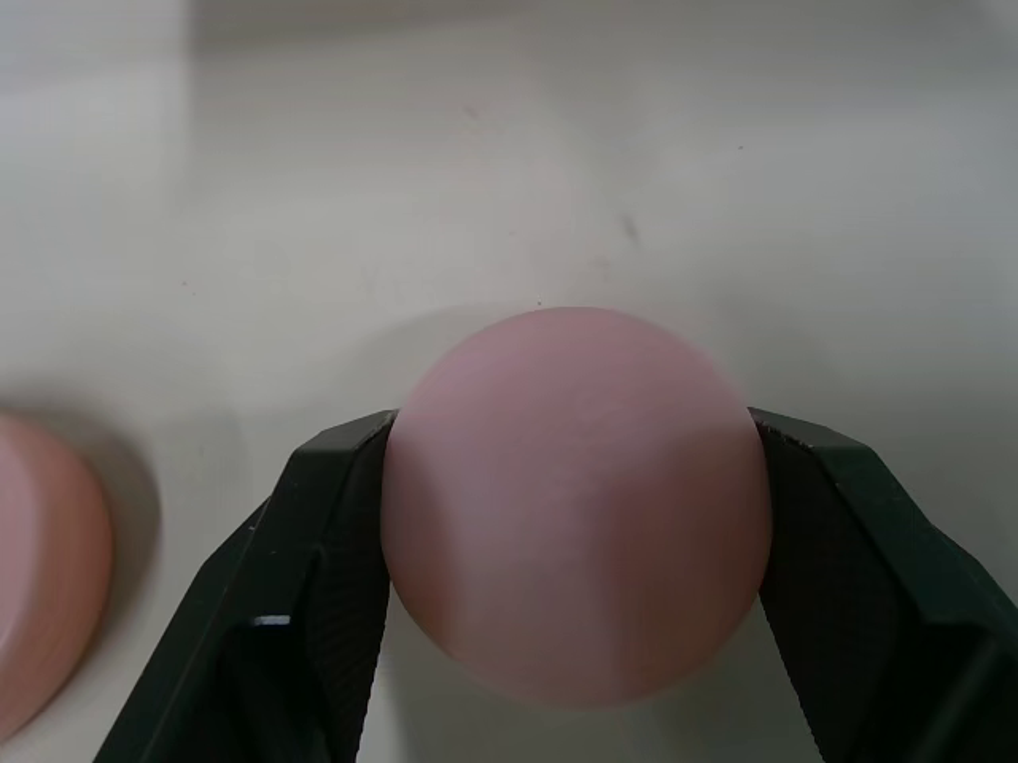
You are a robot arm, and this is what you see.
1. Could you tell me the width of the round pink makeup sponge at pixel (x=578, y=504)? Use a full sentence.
The round pink makeup sponge at pixel (x=578, y=504) is roughly 2.0 in across.
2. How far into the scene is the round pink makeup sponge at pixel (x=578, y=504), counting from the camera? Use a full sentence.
The distance between the lens and the round pink makeup sponge at pixel (x=578, y=504) is 3.1 in.
